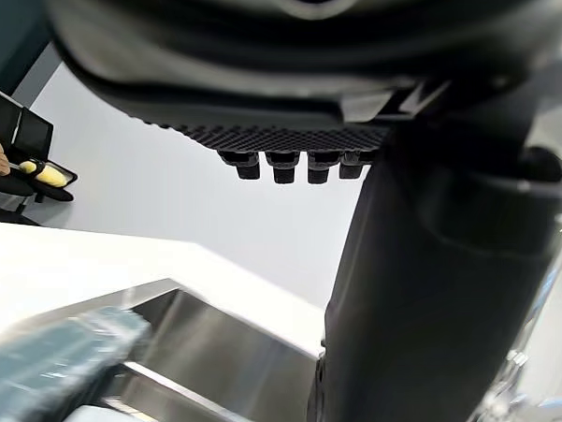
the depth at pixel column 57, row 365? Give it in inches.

4.0 in

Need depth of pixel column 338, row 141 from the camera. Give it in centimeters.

6.7 cm

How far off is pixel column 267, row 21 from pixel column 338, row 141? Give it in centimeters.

3.3 cm

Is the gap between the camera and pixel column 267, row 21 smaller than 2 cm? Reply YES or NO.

NO

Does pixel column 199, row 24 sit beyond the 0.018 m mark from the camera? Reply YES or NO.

YES

